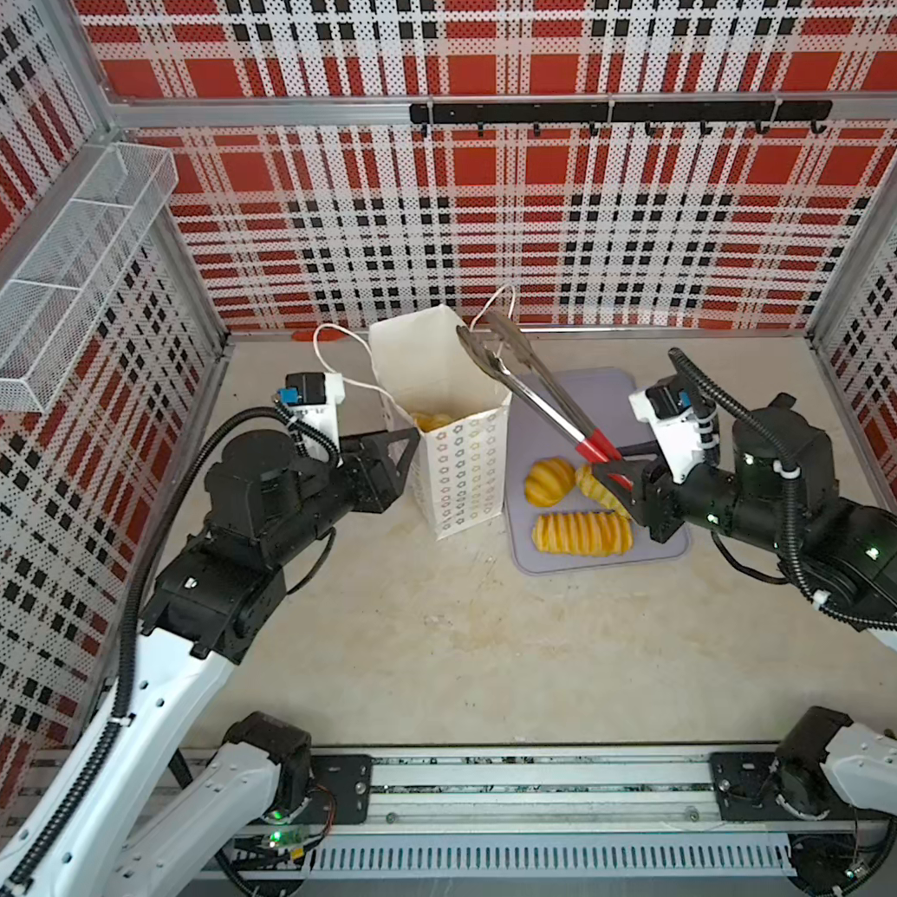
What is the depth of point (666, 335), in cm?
128.3
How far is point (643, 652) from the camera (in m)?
0.860
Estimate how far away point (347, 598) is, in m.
0.907
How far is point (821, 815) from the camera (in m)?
0.668
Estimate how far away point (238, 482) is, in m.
0.479
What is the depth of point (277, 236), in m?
1.109
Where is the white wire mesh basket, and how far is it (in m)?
(16, 356), 0.694 m
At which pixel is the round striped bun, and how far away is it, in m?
(549, 479), 0.980 m
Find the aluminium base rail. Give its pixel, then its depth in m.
(462, 813), 0.741 m
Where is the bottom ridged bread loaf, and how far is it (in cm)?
(560, 534), 91.9 cm
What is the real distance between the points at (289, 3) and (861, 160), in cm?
87.0
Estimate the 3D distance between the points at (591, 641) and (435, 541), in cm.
26.4
